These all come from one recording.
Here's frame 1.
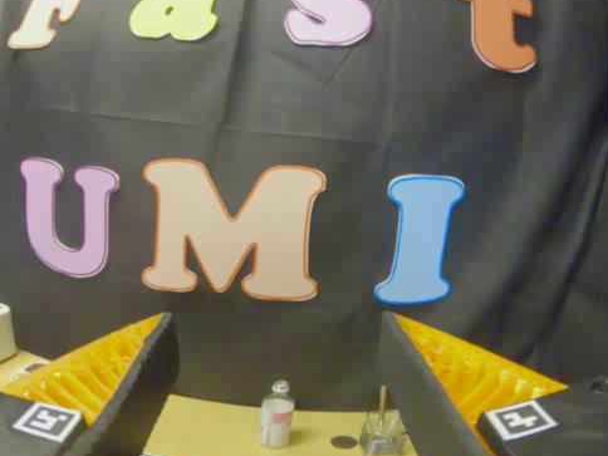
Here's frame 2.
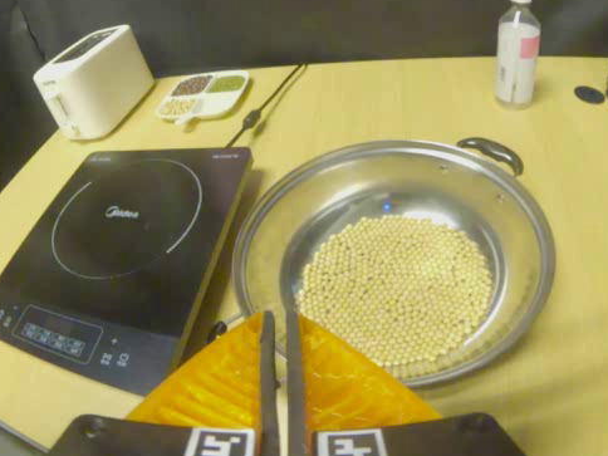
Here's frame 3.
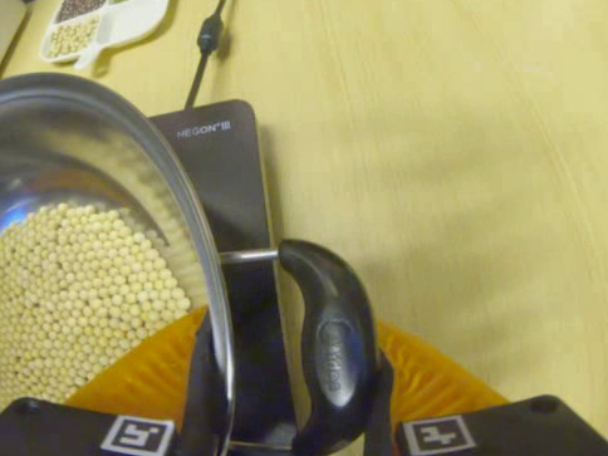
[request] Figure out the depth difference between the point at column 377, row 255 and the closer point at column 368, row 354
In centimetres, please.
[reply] by 13.5 cm
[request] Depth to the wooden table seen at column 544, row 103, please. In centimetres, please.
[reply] 25.8 cm from the camera.
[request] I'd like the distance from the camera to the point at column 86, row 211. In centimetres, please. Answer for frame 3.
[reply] It's roughly 20.1 cm from the lens.
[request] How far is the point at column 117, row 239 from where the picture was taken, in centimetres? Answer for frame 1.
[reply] About 80.5 cm from the camera.
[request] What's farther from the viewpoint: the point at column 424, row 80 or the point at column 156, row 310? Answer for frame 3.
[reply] The point at column 424, row 80.
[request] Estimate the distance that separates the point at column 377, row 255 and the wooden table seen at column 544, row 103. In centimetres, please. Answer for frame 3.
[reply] About 18.7 cm, straight-line.
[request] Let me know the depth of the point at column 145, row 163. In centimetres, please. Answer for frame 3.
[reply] Somewhere near 15.2 cm.
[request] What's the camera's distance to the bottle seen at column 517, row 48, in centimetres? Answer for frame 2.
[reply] About 43.9 cm.
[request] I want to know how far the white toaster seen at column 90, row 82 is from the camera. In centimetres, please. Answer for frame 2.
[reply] Around 56.0 cm.
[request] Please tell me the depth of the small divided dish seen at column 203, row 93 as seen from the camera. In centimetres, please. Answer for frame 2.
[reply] Close to 65.1 cm.
